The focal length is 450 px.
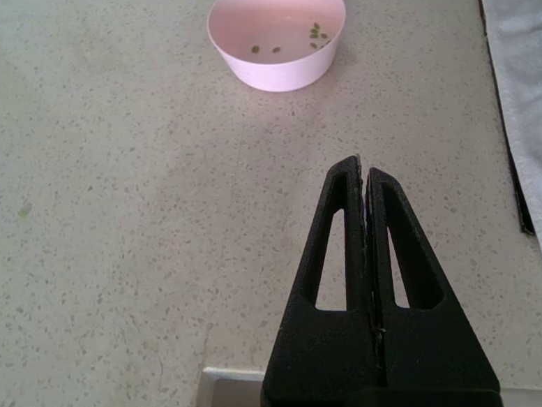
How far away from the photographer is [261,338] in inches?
12.18

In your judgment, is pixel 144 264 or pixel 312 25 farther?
pixel 312 25

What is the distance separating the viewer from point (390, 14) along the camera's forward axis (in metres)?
0.461

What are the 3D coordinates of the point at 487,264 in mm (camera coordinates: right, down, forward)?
(156, 44, 313)

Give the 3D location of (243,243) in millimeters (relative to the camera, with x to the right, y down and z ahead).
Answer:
(-20, 30, 347)

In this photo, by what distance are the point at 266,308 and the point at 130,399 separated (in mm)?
103

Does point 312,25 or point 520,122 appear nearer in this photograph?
point 520,122

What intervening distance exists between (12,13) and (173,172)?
30.4 cm

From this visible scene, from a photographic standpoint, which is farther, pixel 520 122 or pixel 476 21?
pixel 476 21

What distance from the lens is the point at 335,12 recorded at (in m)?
0.413

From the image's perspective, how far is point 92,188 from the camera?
0.389m

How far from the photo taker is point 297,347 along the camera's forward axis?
0.263 ft

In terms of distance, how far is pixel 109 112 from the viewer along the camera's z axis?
43.0 centimetres

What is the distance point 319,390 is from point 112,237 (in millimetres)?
319

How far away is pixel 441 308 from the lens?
3.33 inches

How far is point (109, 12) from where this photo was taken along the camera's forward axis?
504mm

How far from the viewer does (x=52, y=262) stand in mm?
361

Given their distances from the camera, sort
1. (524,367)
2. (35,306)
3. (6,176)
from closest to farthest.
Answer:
(524,367), (35,306), (6,176)

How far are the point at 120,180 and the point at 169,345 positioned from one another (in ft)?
0.483

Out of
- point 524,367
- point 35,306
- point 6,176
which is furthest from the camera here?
point 6,176

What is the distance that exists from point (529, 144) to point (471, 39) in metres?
0.140

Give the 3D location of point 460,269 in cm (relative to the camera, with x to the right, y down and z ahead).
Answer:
(13.5, 4.8, 31.4)

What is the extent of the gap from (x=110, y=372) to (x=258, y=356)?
0.099m
